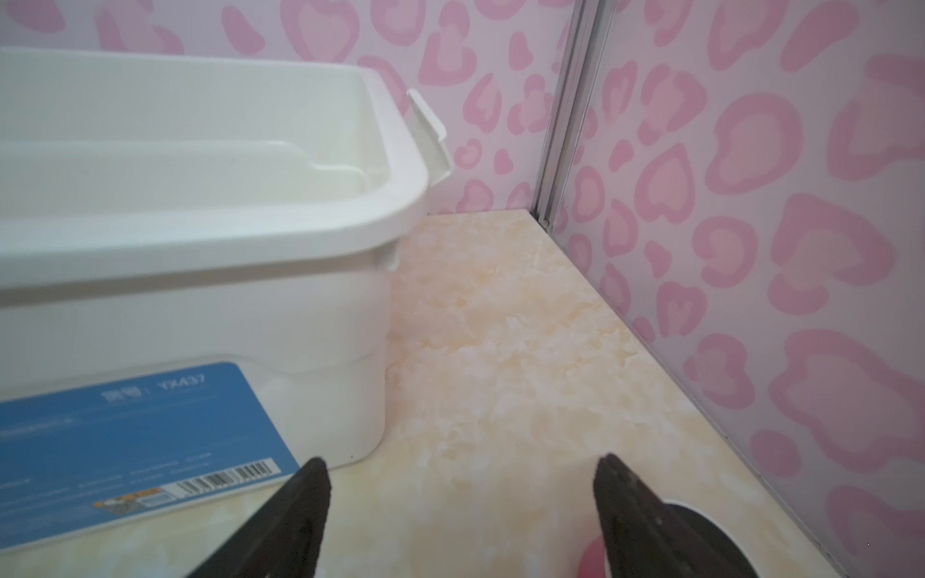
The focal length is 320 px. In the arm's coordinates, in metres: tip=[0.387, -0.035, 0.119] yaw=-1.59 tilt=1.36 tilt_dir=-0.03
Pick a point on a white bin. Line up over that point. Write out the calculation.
White bin: at (213, 191)
Spot straight below the gripper: below the image
Gap right in the image ~ -0.195 m
Gap up in the image ~ 0.211 m
Image right, in the arm's axes = (cos(yaw), sin(yaw)) = (cos(-1.59), sin(-1.59)) = (-0.019, -1.000)
Image up, in the arm's axes = (-sin(yaw), cos(yaw)) = (1.000, -0.019)
Move = gap right * image right + gap up * image up = -0.195 * (-0.019, -1.000) + 0.211 * (1.000, -0.019) = (0.215, 0.191) m
Goal = tip + move = (0.387, -0.035) + (0.215, 0.191) = (0.602, 0.156) m
Length of the move = sqrt(0.215**2 + 0.191**2) = 0.288 m
Already lined up (within 0.02 m)? 0.288 >= 0.02, so no
